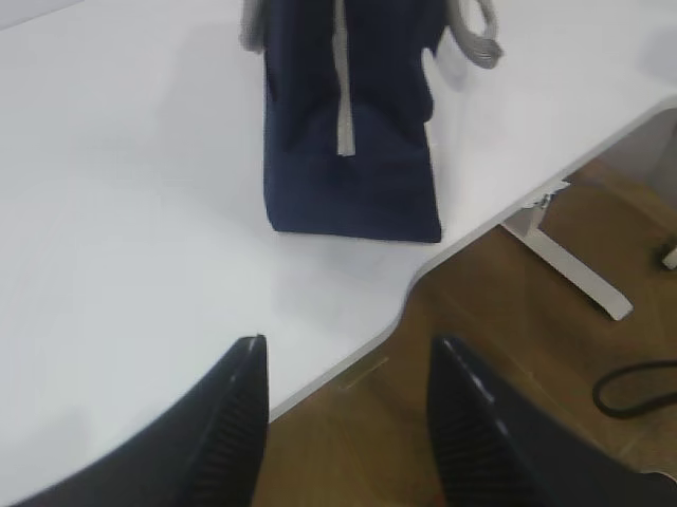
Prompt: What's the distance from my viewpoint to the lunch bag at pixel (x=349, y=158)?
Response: 0.349 m.

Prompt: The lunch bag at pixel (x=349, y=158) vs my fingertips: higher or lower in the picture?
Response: Higher.

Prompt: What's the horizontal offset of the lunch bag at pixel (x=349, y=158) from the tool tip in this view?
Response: 0.004 m to the right.

